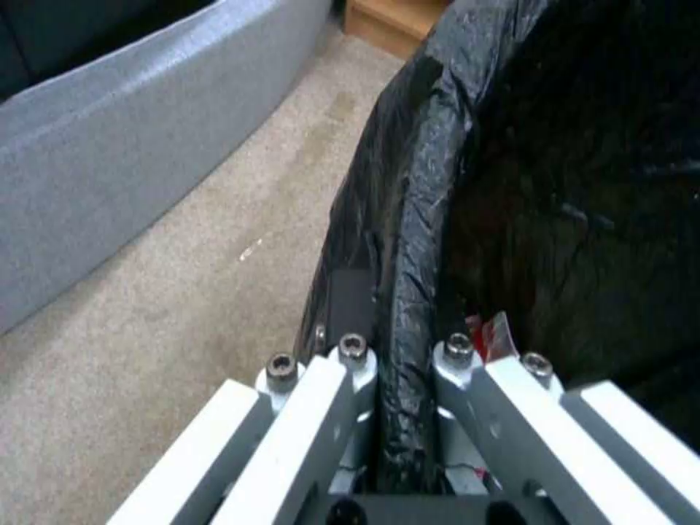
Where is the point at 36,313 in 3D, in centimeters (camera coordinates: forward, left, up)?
(42.5, 38.0, -4.7)

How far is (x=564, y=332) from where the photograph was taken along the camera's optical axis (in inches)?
9.68

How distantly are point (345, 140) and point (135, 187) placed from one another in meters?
0.373

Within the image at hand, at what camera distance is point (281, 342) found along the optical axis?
47.0 centimetres

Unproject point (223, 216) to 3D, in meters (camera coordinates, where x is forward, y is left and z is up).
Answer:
(0.552, 0.196, 0.054)

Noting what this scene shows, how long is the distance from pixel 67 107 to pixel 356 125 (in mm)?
479

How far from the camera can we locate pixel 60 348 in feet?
1.358

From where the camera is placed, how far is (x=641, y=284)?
210 millimetres

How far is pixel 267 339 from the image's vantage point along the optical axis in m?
0.468

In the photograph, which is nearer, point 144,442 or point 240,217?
point 144,442

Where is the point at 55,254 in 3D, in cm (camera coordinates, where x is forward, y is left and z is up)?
(40.8, 34.2, 0.6)

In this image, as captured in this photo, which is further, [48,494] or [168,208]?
[168,208]

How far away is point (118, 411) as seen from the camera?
0.395 m

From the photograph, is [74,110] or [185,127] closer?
[74,110]

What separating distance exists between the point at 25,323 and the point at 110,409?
13.8cm

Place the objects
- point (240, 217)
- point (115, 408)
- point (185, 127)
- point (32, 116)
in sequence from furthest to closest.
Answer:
1. point (240, 217)
2. point (185, 127)
3. point (115, 408)
4. point (32, 116)

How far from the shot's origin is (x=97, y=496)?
355 mm

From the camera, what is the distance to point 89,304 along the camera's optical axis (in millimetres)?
446

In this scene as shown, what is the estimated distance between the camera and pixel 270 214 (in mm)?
571

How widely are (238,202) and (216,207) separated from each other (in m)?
0.035

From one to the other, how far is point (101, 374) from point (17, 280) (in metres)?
0.115

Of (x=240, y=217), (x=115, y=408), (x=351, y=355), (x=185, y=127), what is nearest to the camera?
(x=351, y=355)

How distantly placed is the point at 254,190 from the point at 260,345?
216 mm
